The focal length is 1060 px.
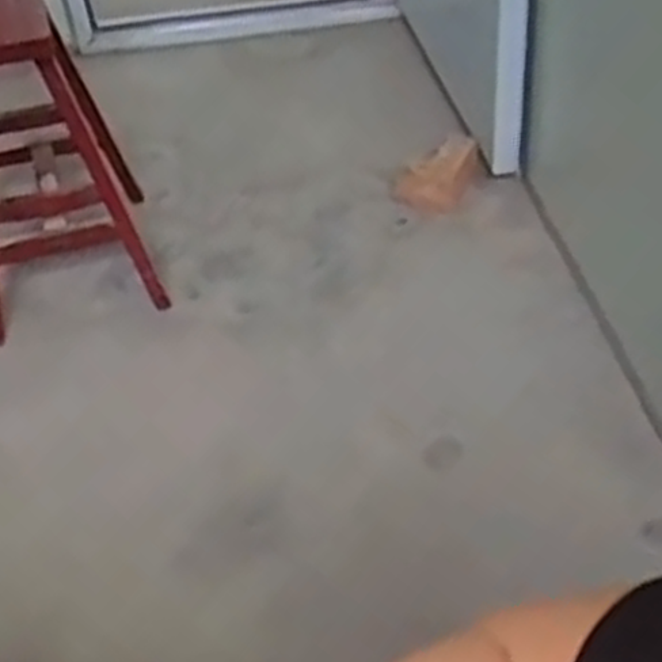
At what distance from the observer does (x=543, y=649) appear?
328mm

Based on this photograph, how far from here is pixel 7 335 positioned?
5.831 feet

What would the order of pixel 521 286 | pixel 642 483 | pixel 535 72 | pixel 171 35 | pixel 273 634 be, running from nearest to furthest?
pixel 273 634, pixel 642 483, pixel 535 72, pixel 521 286, pixel 171 35

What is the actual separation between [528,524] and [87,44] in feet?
5.155

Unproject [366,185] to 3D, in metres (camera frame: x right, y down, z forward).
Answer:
(0.069, -0.279, 2.021)

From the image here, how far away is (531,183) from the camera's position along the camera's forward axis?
186.4cm

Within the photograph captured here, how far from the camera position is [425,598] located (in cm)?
145.1

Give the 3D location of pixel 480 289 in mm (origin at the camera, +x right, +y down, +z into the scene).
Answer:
(275, -76, 1934)

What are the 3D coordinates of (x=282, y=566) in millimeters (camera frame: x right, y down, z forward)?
(-69, 340, 1529)

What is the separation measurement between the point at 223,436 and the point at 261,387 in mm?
99

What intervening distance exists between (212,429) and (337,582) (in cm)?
34.6

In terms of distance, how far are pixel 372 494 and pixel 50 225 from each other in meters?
0.684

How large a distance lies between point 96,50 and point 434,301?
1075mm

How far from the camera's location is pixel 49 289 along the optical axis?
1807 millimetres

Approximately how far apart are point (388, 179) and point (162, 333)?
0.519 metres

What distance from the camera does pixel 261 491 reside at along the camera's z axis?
5.336ft

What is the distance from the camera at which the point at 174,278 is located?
76.67 inches

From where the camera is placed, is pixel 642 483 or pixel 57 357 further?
pixel 57 357

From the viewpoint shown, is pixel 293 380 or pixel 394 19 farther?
pixel 394 19

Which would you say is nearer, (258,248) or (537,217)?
(537,217)

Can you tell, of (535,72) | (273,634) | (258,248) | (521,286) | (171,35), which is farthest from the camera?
(171,35)

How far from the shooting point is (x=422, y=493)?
1.600 meters

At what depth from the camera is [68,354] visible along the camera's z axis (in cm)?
179.3
